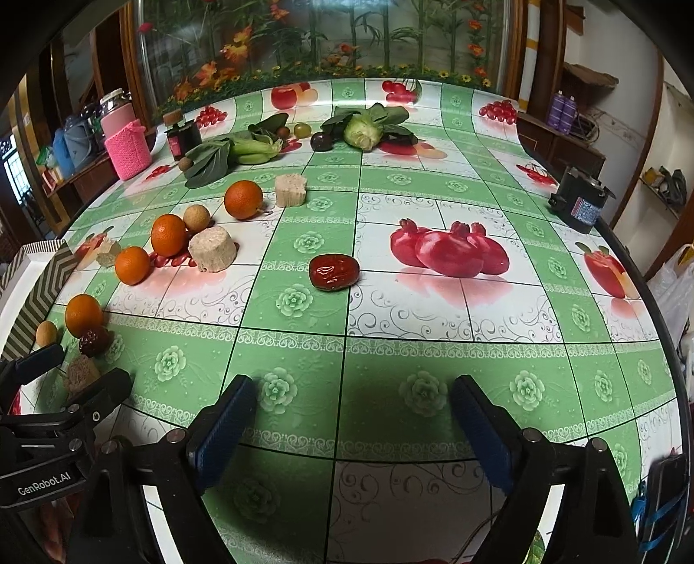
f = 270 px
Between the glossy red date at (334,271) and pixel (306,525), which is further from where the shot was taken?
glossy red date at (334,271)
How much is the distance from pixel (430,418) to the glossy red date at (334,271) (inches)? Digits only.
3.4
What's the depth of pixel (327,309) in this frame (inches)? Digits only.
5.7
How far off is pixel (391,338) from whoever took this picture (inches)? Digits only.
5.2
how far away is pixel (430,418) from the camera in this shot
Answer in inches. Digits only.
4.2
